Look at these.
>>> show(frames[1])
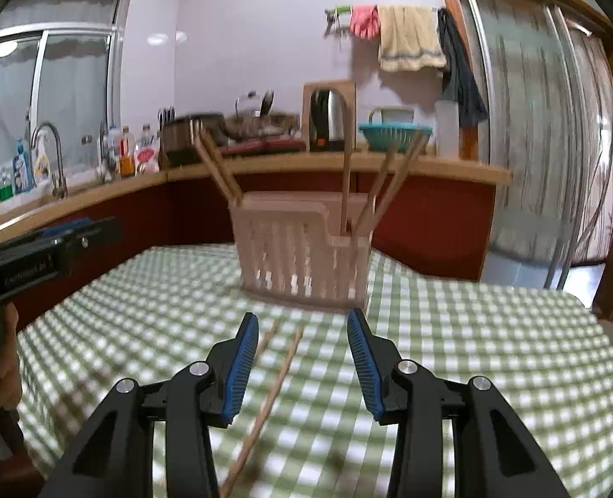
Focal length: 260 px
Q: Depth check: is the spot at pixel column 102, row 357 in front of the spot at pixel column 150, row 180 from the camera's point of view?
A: Yep
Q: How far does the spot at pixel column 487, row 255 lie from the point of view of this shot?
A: I'd estimate 48.9 inches.
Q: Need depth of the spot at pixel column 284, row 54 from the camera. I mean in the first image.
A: That's 41.1 inches.
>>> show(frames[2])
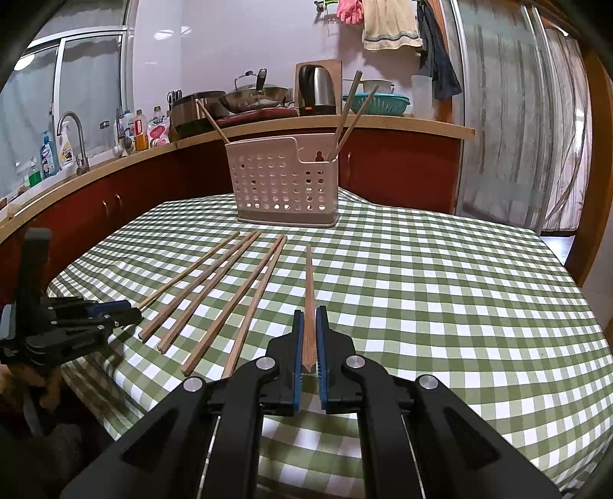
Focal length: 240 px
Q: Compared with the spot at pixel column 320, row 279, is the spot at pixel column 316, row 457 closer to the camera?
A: Yep
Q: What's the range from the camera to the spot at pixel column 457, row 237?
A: Close to 12.8 inches.
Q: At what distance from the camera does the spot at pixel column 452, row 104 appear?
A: Close to 31.3 inches.
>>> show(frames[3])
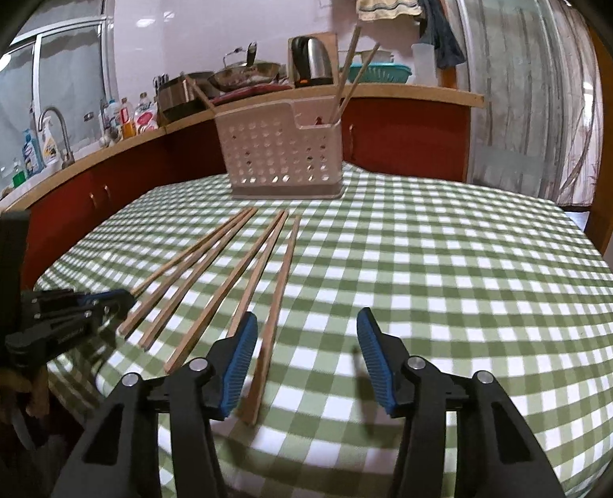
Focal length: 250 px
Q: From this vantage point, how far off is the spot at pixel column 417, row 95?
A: 18.9 inches.
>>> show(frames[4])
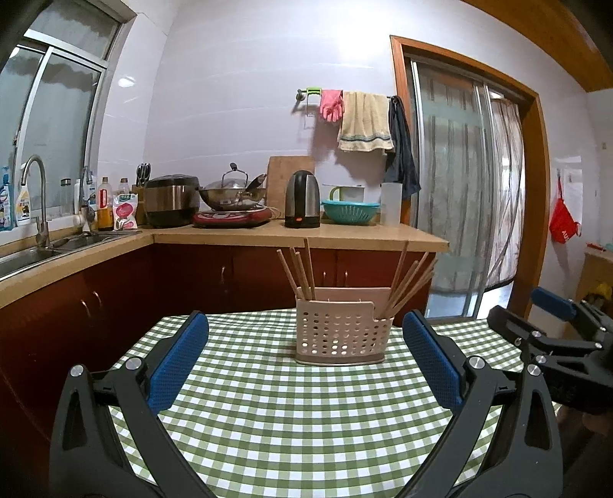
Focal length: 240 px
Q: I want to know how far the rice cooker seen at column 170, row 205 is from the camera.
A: About 35.5 inches from the camera.
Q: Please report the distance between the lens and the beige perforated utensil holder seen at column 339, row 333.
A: Roughly 15.9 inches.
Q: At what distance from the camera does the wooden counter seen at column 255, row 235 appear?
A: The camera is 30.5 inches from the wooden counter seen at column 255, row 235.
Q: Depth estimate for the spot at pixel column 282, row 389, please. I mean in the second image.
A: About 2.6 inches from the camera.
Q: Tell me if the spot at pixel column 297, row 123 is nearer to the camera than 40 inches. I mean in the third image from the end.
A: Yep
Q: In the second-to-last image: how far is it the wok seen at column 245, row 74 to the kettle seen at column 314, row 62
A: Looks like 11.5 inches.
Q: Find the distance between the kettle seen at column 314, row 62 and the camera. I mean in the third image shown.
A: Estimated at 26.0 inches.
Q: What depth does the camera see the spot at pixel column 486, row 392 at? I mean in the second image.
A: I'd say 4.7 inches.
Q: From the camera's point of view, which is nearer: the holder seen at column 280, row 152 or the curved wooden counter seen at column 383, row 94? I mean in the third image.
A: The closer one is the holder.
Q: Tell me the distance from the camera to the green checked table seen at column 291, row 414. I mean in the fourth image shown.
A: 11.7 inches from the camera.
